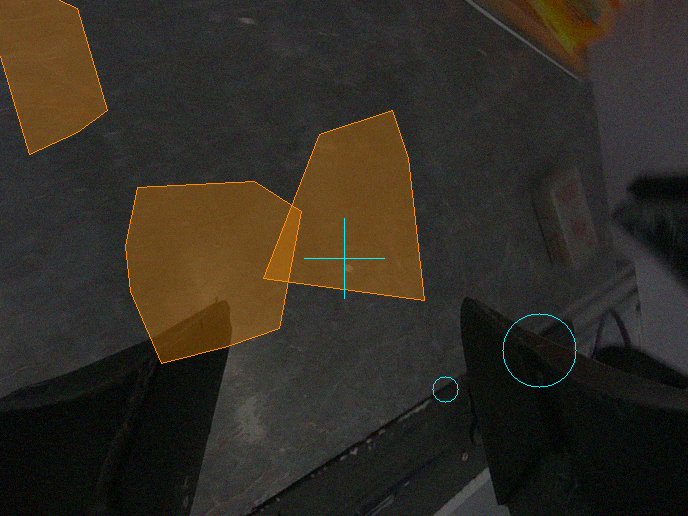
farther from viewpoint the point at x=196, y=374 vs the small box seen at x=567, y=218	the small box seen at x=567, y=218
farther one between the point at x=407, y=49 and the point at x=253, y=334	the point at x=407, y=49
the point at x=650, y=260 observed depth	64.3 cm
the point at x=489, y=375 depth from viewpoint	12.1 cm
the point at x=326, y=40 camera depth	34.4 cm
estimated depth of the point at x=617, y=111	59.1 cm
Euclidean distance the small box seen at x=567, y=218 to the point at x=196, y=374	49.4 cm
